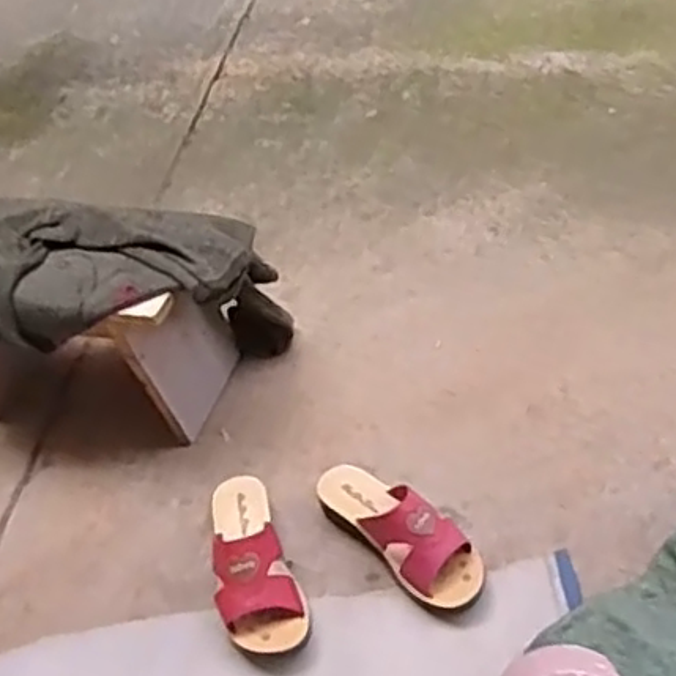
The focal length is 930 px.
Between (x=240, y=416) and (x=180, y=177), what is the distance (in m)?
0.63

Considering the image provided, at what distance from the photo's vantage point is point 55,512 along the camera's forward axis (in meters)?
1.15

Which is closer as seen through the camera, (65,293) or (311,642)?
(311,642)

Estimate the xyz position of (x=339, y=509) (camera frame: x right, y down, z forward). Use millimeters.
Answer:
(2, 196, 1066)

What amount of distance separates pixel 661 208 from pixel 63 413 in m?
0.95

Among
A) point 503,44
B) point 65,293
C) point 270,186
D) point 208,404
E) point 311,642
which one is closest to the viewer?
point 311,642

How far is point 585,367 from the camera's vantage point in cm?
121.3

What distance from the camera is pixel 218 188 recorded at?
5.402 ft

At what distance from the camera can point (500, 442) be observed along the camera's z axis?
1142mm

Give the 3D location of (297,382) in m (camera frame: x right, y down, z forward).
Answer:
(-0.055, 0.060, 1.262)

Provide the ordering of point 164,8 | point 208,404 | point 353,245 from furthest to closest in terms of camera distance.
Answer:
point 164,8
point 353,245
point 208,404

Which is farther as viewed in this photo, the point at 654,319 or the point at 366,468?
the point at 654,319

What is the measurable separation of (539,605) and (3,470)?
691 millimetres

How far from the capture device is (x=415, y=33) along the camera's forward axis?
2.01m

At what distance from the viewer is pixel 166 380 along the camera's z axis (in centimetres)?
113.9

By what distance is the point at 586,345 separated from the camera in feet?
4.05

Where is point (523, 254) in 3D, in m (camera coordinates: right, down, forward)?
(0.281, -0.126, 1.394)

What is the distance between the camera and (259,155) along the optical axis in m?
1.71

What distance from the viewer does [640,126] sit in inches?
64.96

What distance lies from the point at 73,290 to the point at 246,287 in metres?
0.24

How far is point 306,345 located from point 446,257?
0.880ft

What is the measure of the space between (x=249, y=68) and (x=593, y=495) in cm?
125.9

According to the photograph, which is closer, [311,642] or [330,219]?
[311,642]
